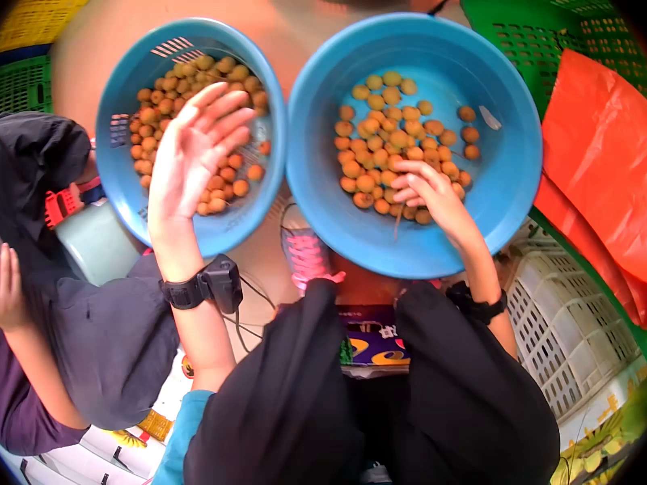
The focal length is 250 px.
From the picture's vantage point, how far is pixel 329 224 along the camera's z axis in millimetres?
330

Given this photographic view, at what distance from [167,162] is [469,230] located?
1.043 feet

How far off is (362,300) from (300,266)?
18.0cm

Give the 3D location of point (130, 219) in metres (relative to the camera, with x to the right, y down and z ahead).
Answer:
(-0.358, -0.043, 0.357)

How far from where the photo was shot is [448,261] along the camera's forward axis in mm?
345

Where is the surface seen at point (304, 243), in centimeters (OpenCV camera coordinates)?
(-3.2, 0.2, 42.1)

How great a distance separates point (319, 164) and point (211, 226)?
0.215 m

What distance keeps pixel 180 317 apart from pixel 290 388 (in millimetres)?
180

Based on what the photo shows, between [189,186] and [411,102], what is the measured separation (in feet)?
1.099

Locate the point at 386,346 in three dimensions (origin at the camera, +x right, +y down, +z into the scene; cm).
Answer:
(12.0, 19.6, 43.2)

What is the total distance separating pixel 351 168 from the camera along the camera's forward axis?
1.179ft

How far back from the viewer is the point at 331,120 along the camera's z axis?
1.106 feet

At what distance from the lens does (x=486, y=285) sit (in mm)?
256

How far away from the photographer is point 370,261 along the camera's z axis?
0.333m

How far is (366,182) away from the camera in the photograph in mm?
369

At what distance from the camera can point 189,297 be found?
0.780ft

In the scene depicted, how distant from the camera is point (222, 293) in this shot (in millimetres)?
251

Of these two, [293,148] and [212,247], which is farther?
[212,247]

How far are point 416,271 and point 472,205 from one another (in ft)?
0.512
